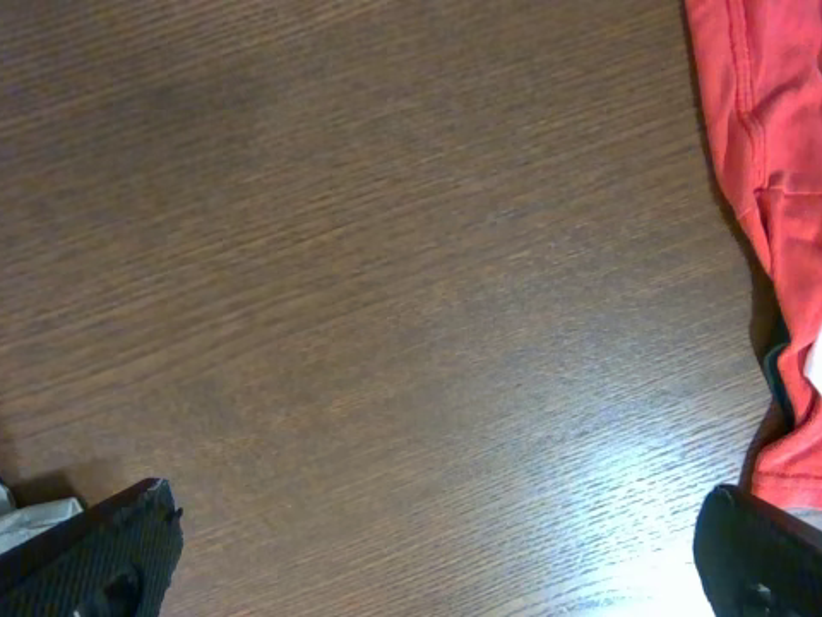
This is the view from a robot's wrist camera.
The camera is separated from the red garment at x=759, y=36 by 22.4 centimeters.
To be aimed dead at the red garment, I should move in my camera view up.
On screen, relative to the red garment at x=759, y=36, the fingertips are lower.
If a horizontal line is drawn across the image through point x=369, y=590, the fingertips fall above it.
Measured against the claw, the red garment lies right.
